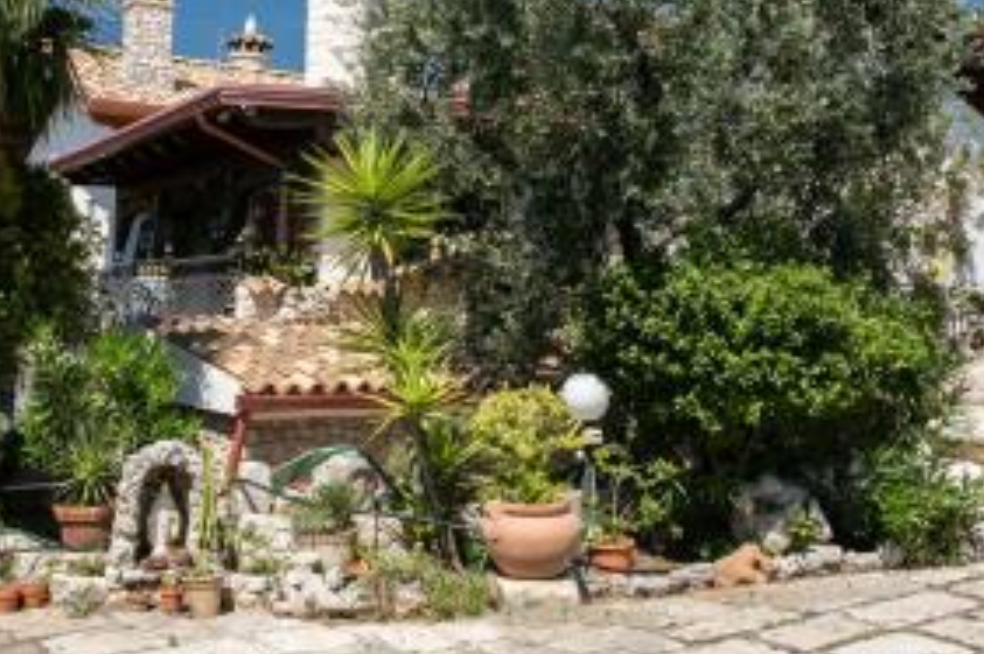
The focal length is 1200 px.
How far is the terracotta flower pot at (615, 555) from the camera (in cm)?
814.8
